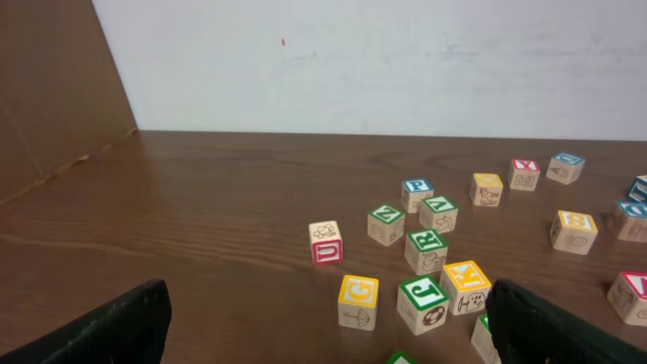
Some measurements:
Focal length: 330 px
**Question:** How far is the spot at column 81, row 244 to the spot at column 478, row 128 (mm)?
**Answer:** 618

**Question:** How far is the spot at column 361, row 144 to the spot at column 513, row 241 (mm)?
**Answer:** 305

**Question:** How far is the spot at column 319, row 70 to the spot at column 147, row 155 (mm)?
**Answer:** 348

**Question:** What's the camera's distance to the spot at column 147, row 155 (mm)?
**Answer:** 594

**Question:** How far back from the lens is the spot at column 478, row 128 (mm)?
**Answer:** 581

